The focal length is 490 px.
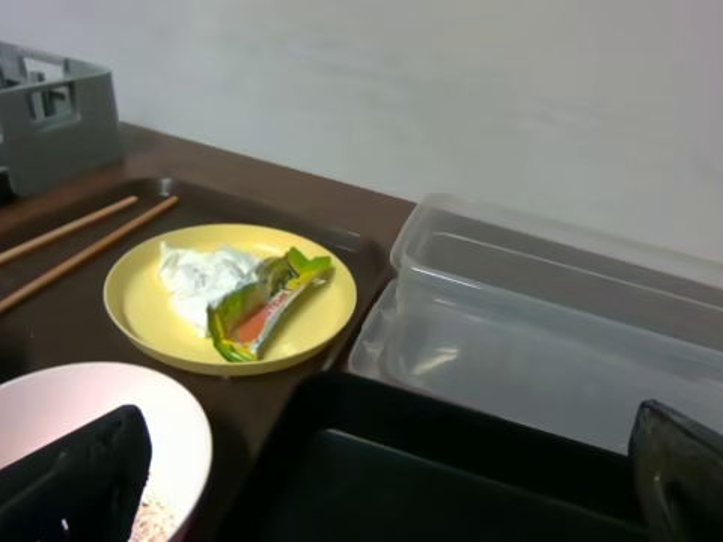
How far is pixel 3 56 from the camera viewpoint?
59.2 cm

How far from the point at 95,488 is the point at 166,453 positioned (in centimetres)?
17.1

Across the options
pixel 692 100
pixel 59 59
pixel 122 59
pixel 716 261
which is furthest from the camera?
pixel 122 59

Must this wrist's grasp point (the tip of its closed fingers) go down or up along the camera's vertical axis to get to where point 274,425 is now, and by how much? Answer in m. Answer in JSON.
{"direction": "down", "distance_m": 0.047}

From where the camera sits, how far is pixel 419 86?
55.5 centimetres

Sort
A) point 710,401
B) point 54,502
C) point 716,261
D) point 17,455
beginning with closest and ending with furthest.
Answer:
point 54,502 → point 17,455 → point 710,401 → point 716,261

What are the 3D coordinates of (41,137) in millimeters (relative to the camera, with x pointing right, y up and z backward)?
(-316, 132, -491)

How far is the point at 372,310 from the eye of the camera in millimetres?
390

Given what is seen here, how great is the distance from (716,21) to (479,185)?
0.890ft

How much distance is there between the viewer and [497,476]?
0.279m

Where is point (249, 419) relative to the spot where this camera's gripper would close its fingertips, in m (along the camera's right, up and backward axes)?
(-0.070, -0.054, -0.197)

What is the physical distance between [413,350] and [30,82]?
1.903 ft

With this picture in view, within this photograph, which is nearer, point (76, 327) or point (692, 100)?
point (76, 327)

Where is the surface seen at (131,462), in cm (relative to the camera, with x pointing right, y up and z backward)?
(-4.4, -3.7, -9.5)

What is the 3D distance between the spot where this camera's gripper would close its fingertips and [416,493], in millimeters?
194

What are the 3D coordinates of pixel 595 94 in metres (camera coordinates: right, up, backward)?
(0.246, 0.185, -0.499)

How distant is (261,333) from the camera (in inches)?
13.46

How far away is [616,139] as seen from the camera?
20.09 inches

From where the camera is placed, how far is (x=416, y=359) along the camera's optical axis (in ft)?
1.089

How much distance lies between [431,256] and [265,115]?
370 millimetres

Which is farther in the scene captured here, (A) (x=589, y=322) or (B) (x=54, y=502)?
(A) (x=589, y=322)

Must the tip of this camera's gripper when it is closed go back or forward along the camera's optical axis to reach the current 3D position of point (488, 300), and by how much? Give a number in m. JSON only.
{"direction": "forward", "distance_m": 0.193}

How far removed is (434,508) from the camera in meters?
0.260

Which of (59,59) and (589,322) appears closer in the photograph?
(589,322)

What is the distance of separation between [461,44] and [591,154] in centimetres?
18.5

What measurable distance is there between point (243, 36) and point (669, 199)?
1.737 ft

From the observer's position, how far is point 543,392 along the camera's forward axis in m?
0.309
